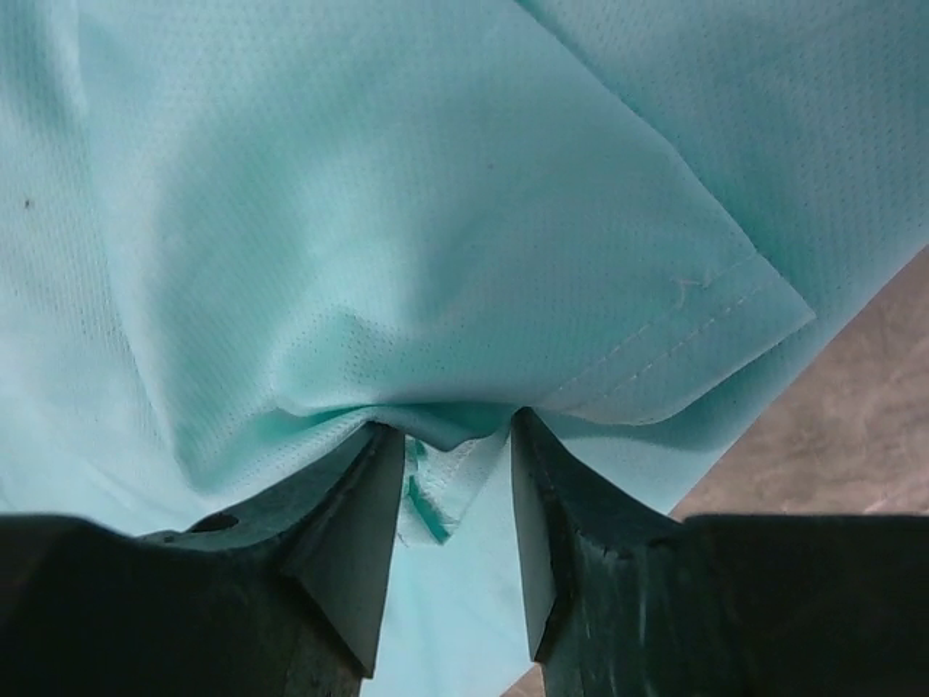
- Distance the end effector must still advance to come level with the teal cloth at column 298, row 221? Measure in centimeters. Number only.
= 1.6
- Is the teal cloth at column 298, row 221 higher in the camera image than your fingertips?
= yes
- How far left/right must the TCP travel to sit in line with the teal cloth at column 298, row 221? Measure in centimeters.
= 3.3 left
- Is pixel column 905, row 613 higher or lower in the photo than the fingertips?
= lower
